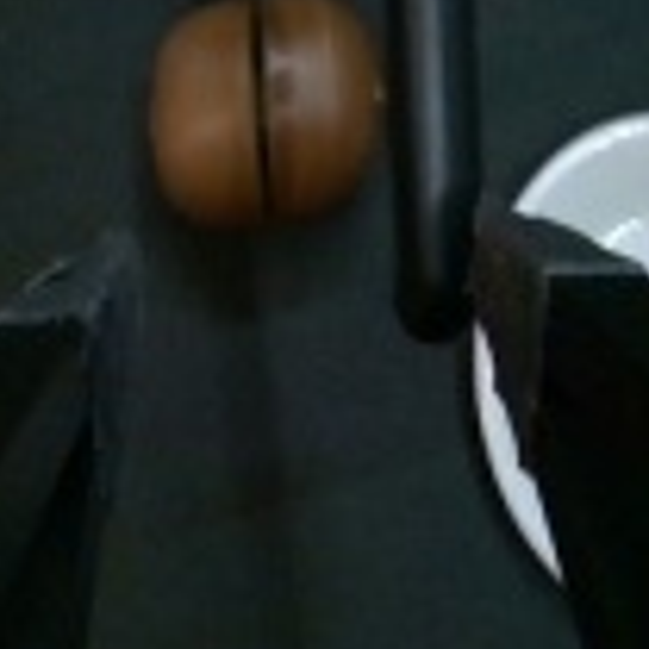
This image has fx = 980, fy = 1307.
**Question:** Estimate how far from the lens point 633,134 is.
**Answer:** Point 633,134 sits about 26.3 cm away.

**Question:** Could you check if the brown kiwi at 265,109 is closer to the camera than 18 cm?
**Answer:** no

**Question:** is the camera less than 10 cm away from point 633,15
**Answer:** no

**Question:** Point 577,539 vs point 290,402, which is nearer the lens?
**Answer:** Closer: point 577,539

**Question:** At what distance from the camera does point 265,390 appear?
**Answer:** Point 265,390 sits about 27.8 cm away.

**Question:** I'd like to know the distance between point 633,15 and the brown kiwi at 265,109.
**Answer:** It comes to 11.2 cm.

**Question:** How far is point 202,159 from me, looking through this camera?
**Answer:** Its depth is about 24.5 cm.

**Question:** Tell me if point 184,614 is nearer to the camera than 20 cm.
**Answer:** no

